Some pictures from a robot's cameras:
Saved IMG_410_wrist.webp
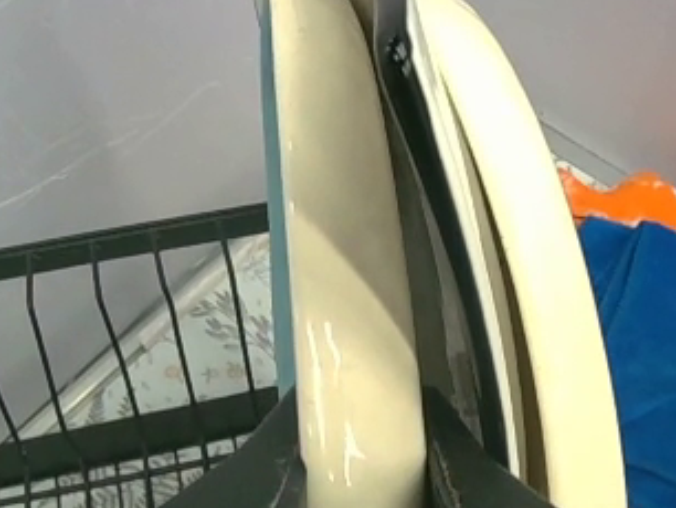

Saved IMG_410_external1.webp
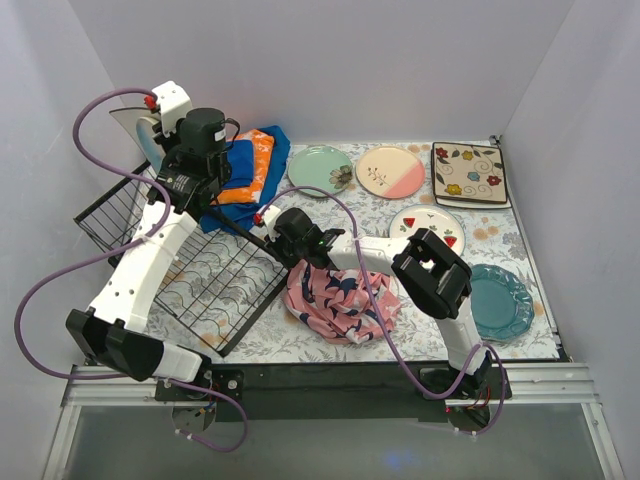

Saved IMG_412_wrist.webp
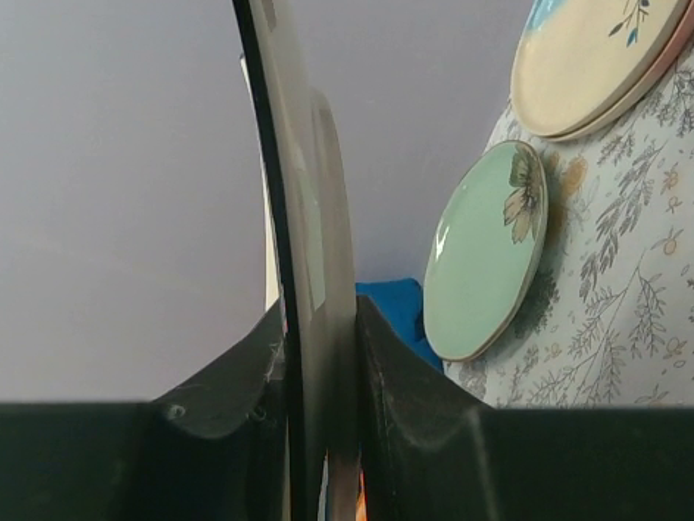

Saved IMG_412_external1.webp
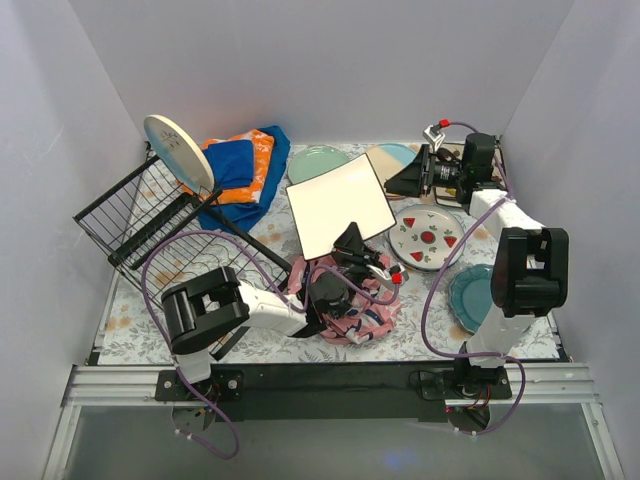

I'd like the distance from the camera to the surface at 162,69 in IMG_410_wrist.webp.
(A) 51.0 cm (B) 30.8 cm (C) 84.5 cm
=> (A)
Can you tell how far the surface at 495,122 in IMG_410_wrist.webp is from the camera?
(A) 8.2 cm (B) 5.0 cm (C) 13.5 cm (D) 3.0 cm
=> (C)
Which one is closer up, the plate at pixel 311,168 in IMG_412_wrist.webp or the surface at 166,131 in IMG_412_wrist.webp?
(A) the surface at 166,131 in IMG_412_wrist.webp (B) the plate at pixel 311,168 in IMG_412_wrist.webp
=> (B)
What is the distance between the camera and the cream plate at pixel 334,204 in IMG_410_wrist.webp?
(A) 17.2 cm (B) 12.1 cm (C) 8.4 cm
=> (B)
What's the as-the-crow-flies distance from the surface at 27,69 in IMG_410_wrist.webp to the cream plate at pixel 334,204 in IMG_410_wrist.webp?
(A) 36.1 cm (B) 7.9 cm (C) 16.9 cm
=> (A)
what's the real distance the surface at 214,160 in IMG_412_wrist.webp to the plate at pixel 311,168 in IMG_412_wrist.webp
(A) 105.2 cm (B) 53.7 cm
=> (B)
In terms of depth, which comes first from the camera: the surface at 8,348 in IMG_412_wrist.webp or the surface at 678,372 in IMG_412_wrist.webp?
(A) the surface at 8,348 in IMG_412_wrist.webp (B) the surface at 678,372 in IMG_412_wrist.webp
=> (B)
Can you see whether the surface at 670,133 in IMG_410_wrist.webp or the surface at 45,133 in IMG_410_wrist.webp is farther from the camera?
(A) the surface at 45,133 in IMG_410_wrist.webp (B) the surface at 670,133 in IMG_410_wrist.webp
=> (B)
